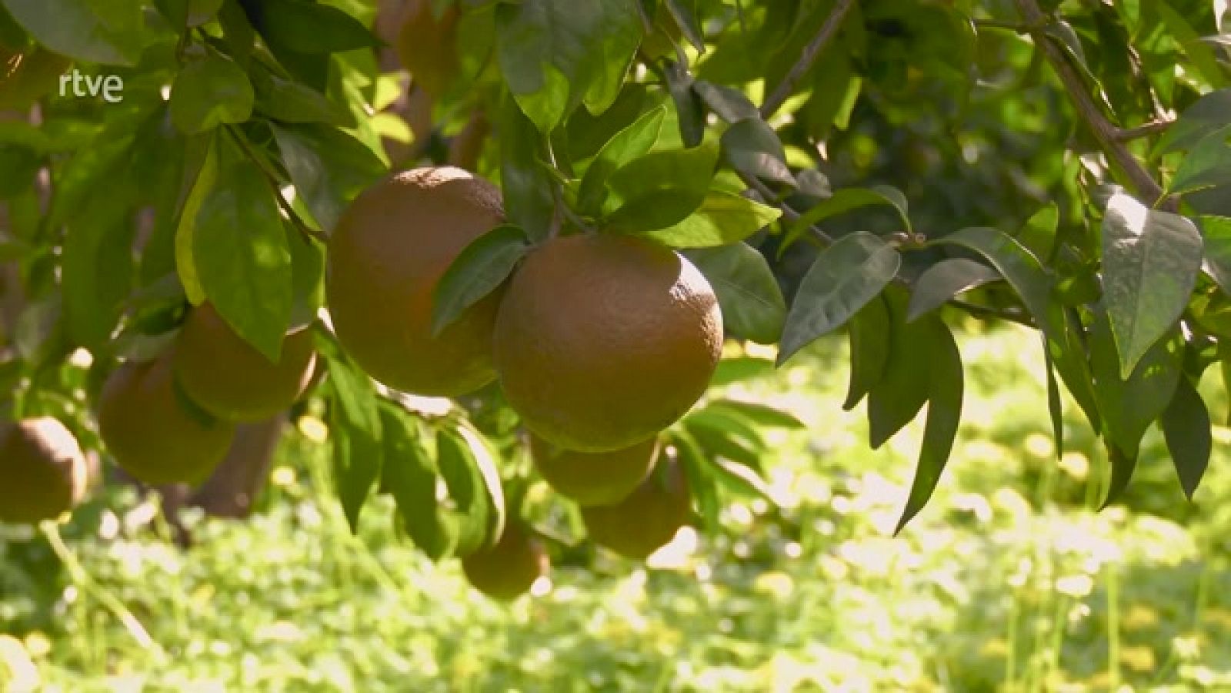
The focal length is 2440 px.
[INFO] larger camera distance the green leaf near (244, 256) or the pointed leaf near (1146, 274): the green leaf
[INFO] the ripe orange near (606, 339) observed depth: 839 mm
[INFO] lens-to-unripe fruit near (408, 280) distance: 881 mm
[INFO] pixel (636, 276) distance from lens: 851 mm
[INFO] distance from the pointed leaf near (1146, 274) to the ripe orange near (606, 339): 183 mm
